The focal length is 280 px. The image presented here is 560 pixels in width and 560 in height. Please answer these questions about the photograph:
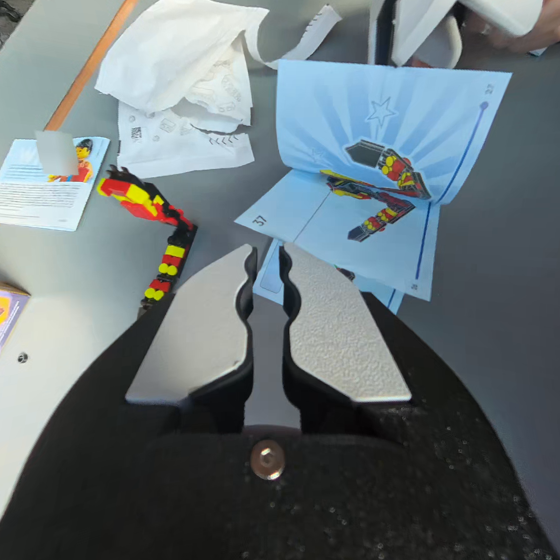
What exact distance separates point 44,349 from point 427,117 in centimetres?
32.4

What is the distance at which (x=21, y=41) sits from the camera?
350 mm

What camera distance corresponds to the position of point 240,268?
0.346ft

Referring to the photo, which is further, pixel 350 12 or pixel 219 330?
pixel 350 12

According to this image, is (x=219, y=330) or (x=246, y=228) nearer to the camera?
(x=219, y=330)

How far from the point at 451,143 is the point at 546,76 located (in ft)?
0.61

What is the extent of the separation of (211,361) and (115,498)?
1.21 inches

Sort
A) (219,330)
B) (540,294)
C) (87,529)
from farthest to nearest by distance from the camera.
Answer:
(540,294), (219,330), (87,529)

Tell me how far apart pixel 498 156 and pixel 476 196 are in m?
0.04

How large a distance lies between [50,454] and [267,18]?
39.5 centimetres

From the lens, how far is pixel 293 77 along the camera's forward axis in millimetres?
145

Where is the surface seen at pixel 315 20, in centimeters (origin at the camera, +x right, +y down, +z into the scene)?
(3.3, -25.2, 25.9)

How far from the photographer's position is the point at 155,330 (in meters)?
0.08

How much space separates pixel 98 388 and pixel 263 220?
17.5 centimetres

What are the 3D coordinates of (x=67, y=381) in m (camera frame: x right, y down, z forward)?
(-0.175, 0.082, 0.229)

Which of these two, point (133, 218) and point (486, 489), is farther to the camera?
point (133, 218)

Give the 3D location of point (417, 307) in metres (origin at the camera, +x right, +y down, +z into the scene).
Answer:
(0.096, 0.018, 0.201)

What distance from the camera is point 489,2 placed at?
11.6 centimetres

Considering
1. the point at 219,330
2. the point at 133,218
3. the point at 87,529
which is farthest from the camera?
the point at 133,218

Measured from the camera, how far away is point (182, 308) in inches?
3.43

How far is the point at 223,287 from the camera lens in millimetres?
96

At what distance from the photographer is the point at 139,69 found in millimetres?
229

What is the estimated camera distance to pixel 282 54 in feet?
0.90
